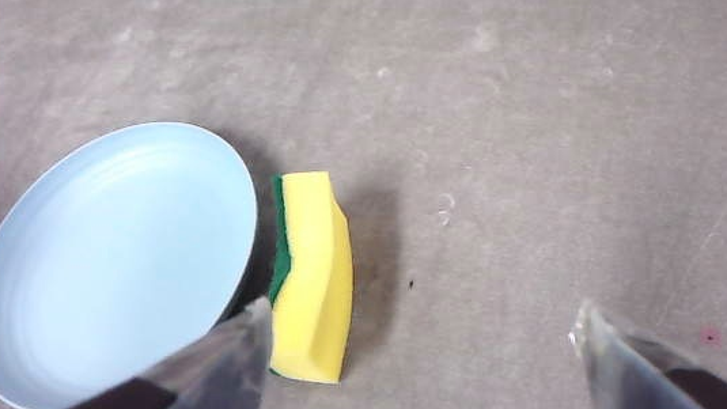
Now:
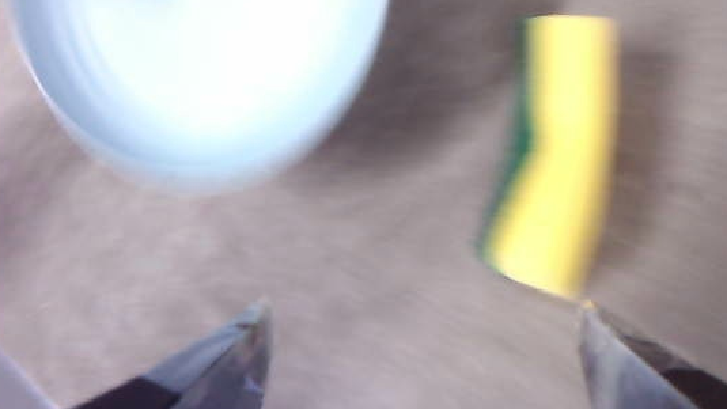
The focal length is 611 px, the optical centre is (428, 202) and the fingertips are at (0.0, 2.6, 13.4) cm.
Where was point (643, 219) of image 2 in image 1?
[385, 312]
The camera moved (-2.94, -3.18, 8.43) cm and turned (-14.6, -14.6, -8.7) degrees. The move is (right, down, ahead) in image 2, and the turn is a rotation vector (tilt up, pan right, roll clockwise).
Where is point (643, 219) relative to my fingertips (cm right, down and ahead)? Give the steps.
Same point in image 1: (385, 312)
Lens distortion: small
Without the rotation = (385, 312) rotated by (14.6, 14.6, 8.7) degrees = (538, 159)
Disparity in x = 538 − 643 = -105 px
Pixels from centre = 538 − 428 = 110 px
Depth = (focal length × move right − pixels from centre × move ahead) ÷ disparity = (611 × (-2.94) − 110 × 8.43) ÷ (-105) = (-1796.34 − 927.3) ÷ (-105) = -2723.64 ÷ (-105) = 25.9 cm
Right of the camera = (x − centre x) × depth ÷ focal length = (643 − 428) × 25.9 ÷ 611 = 9.1 cm
Down from the camera = (y − centre y) × depth ÷ focal length = (219 − 202) × 25.9 ÷ 611 = 0.7 cm
From the fingertips = (right, down, depth) − fingertips = (9.1, 0.7, 25.9) − (0.0, 2.6, 13.4) = (9.1, -1.9, 12.5) cm
Between the fingers? no
